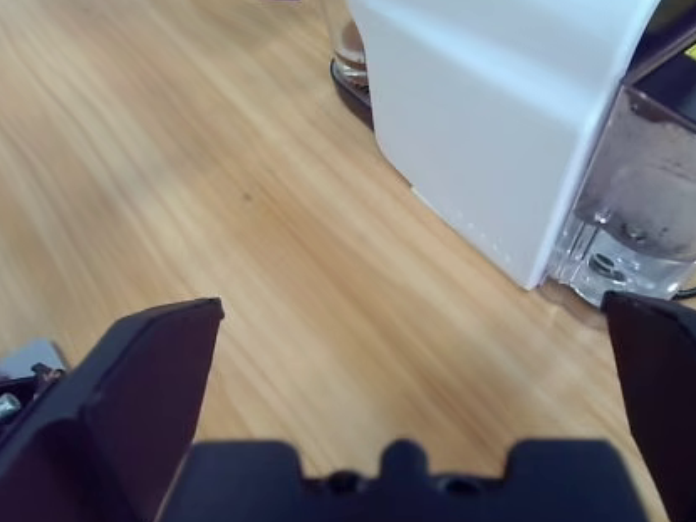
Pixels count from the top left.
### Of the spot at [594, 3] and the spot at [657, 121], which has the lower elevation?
the spot at [657, 121]

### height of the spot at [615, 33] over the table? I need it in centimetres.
18.1 centimeters

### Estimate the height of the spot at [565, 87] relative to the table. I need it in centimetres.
15.3 centimeters

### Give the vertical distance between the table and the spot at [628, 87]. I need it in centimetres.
16.6 centimeters

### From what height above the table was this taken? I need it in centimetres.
30.3 centimeters

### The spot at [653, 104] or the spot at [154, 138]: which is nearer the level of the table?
the spot at [154, 138]

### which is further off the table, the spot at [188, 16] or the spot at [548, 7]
the spot at [548, 7]

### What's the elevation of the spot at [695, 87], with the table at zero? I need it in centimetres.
16.7 centimeters

